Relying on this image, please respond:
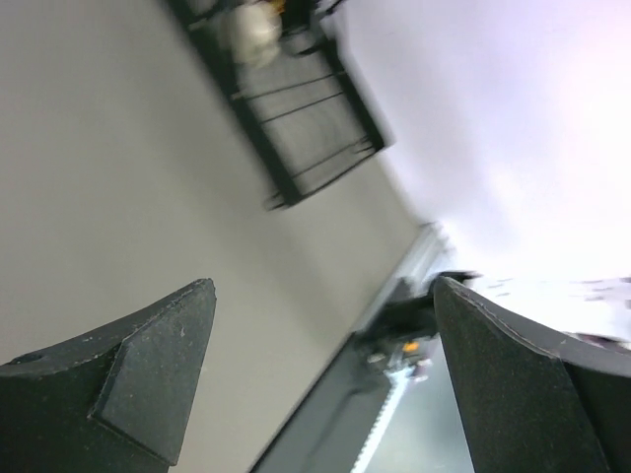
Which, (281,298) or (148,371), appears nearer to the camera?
(148,371)

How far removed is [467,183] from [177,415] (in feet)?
2.57

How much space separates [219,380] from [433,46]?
2.193 ft

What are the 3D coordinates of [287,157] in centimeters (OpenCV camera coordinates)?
(-5.1, -12.3, 58.9)

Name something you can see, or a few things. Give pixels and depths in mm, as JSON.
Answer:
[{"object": "rack", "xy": [315, 138], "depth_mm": 655}]

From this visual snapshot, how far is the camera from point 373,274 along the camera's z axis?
665 mm

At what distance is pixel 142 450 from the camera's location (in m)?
0.09

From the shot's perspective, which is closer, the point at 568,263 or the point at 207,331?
the point at 207,331

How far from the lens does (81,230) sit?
359mm

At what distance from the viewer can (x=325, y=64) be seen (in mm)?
707

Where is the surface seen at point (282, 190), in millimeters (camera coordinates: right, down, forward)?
(-51, -62, 513)

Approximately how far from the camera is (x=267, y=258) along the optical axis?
20.08 inches

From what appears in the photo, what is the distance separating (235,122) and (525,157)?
21.12 inches

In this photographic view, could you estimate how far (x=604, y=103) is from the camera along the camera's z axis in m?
0.62

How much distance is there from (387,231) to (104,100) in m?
0.51

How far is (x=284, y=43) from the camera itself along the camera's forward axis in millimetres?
659

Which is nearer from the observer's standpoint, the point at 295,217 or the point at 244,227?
the point at 244,227

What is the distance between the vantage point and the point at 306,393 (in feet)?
1.60
